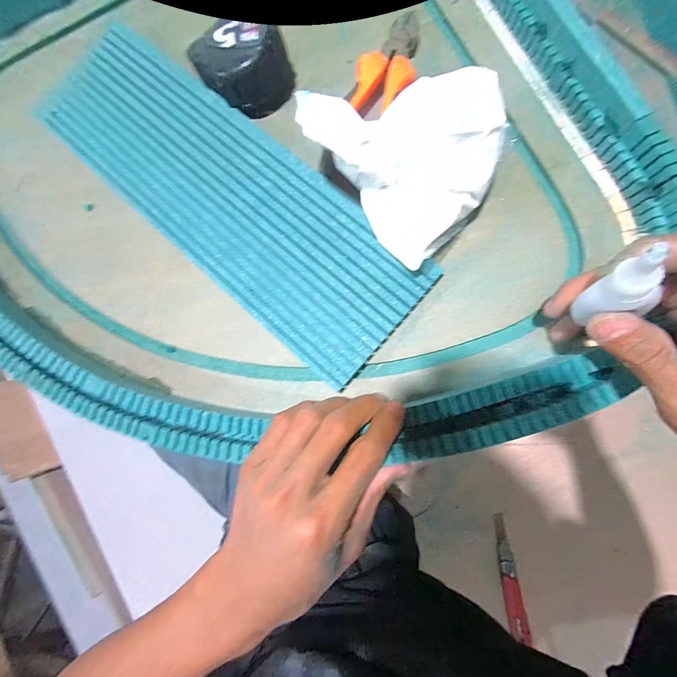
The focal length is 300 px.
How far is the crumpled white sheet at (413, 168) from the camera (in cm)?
21.9
